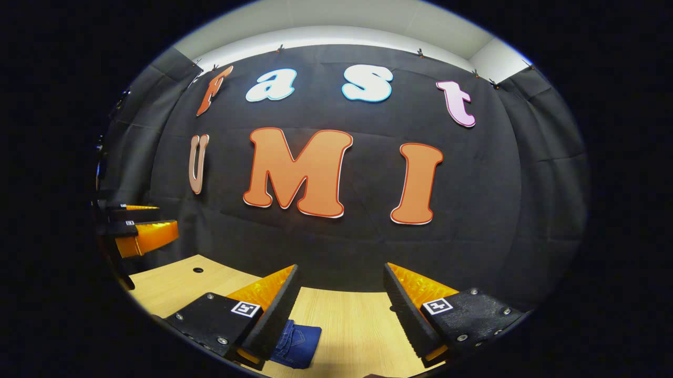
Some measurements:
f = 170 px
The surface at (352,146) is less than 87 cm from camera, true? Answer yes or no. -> Yes.
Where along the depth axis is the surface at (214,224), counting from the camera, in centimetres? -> 63.9 cm.
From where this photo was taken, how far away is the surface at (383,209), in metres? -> 0.506 m.
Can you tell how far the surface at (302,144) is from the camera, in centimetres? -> 51.2 cm.
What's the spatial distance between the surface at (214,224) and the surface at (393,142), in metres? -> 0.802 m.
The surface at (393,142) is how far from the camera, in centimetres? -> 47.0 cm.
